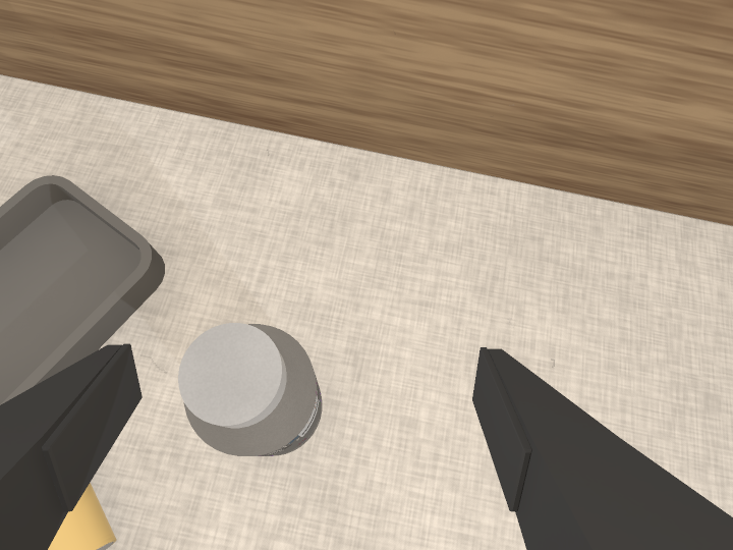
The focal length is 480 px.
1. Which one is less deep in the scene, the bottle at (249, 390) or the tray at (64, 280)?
The closer one is the bottle.
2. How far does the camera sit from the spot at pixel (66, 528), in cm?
I'd say 19.3 cm.
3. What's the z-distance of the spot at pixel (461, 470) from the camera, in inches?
The camera is 9.1 in from the spot at pixel (461, 470).
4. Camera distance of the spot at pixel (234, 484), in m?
That's 0.224 m.
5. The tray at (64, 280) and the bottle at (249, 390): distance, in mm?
Around 173 mm.
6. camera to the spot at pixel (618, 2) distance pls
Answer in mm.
Somewhere near 294 mm.
